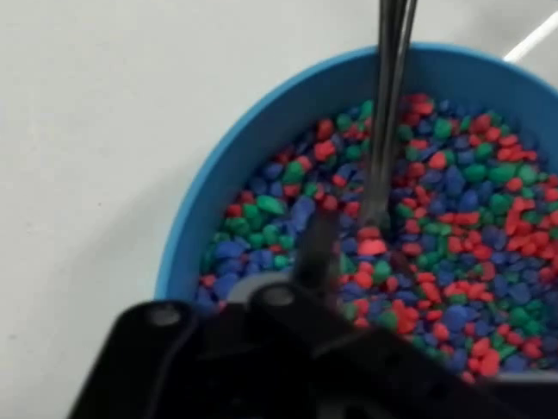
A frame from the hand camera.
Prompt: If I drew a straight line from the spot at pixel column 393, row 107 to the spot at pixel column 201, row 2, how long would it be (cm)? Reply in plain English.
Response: The distance separating the spot at pixel column 393, row 107 and the spot at pixel column 201, row 2 is roughly 10 cm.

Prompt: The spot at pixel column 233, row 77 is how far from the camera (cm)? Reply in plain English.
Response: From the viewpoint of this photo, the spot at pixel column 233, row 77 is 25 cm away.

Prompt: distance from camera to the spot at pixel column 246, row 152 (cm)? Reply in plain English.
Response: From the lens, the spot at pixel column 246, row 152 is about 19 cm away.

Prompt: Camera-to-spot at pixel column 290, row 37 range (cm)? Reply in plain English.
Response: The spot at pixel column 290, row 37 lies at roughly 26 cm from the camera.

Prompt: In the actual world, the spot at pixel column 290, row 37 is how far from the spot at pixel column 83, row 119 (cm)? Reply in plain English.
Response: As the crow flies, the spot at pixel column 290, row 37 to the spot at pixel column 83, row 119 is 9 cm.

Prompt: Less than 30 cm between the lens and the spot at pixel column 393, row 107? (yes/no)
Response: yes

